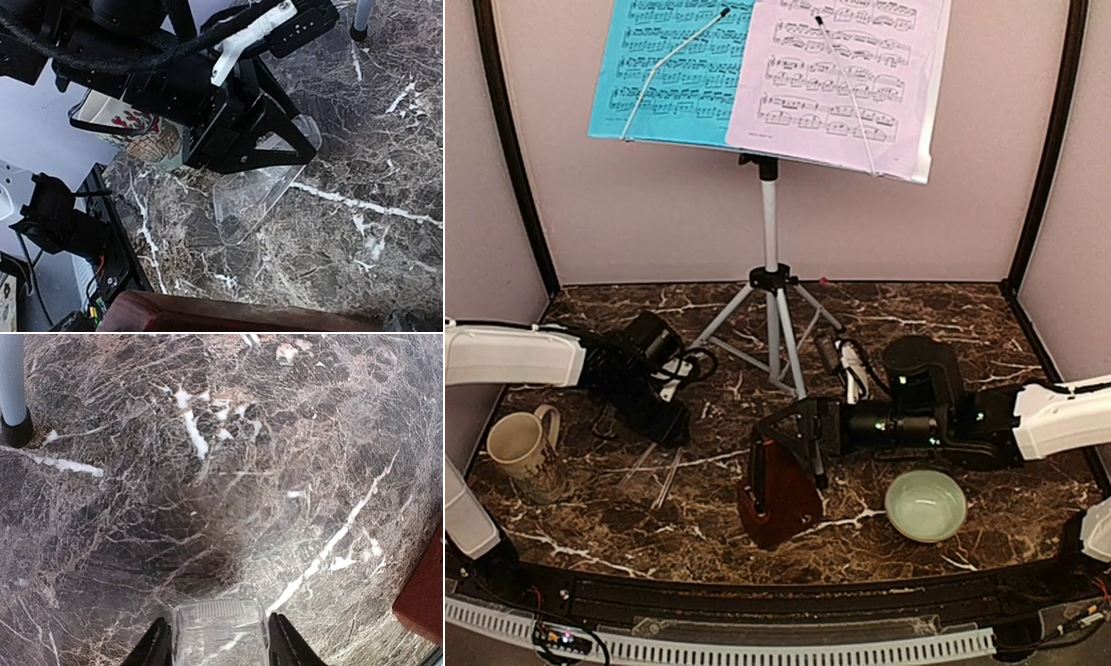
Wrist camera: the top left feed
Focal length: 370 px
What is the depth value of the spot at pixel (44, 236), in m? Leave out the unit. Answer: 0.426
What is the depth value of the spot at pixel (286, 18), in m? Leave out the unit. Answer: 0.212
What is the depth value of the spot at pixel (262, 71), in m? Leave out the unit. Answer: 0.289
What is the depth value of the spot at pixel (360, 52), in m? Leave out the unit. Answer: 0.358
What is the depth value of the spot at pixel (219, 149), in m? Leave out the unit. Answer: 0.253
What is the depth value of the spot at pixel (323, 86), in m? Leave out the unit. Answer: 0.374
